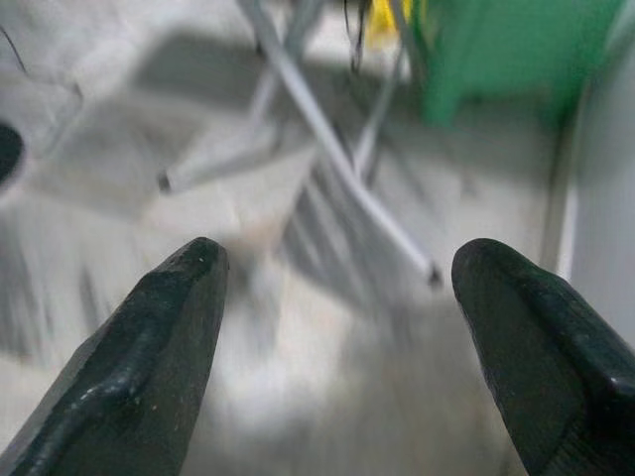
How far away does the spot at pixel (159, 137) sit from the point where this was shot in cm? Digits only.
93.5
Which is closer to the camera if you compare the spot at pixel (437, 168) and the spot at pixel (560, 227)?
spot at pixel (560, 227)
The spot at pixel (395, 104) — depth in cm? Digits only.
93.9
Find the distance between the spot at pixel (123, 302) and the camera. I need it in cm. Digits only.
6.8
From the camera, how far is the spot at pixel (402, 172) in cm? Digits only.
85.0
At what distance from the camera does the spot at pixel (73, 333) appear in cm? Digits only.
73.4
